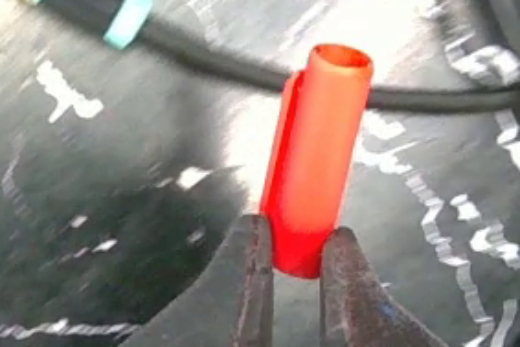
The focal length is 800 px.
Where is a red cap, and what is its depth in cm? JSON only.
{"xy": [326, 90], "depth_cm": 12.8}
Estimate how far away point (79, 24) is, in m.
0.17
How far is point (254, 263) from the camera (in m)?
0.12
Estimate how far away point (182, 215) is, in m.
0.19
